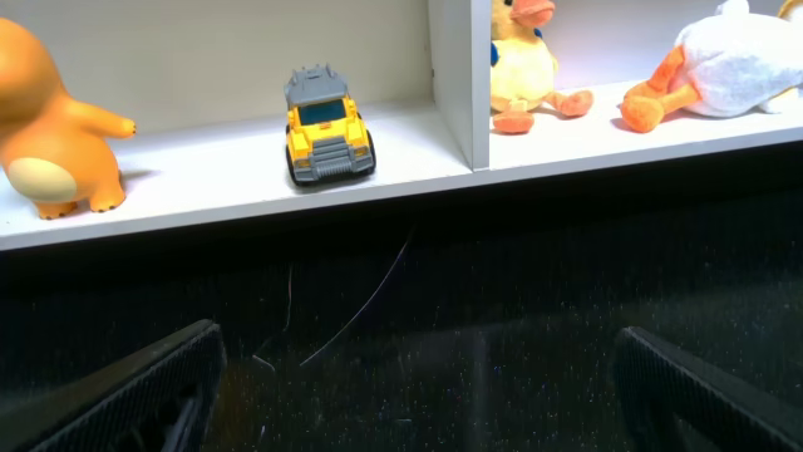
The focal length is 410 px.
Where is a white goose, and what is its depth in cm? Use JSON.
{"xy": [740, 69], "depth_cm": 29.2}
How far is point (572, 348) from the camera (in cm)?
28.3
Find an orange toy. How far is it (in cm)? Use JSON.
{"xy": [52, 138], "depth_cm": 27.5}
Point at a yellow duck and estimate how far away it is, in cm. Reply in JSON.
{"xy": [527, 69], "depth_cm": 34.1}
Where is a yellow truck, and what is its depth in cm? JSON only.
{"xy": [329, 128], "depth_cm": 28.9}
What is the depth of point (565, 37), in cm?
40.3
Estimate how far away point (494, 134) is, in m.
0.340
